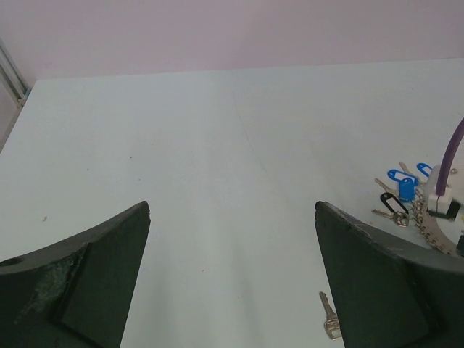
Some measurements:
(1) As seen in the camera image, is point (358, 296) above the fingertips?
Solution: no
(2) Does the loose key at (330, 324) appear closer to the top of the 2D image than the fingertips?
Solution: no
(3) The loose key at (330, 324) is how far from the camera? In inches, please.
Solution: 12.9 in
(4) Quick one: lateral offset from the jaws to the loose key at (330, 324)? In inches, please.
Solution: 4.5 in to the right
